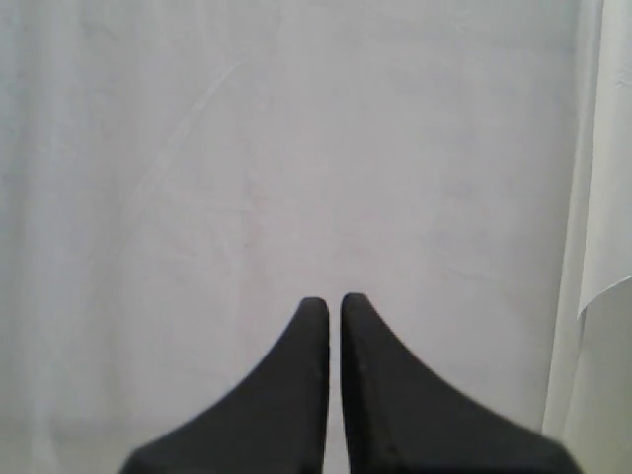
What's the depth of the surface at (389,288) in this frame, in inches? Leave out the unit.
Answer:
28.1
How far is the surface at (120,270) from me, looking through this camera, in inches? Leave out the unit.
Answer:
27.5
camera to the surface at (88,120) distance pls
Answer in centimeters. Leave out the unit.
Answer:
69.3
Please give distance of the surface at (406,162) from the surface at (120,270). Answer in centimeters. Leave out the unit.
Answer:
43.9
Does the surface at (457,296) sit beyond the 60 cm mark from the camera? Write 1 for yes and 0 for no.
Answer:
1
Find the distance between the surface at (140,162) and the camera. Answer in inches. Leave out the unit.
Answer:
27.4
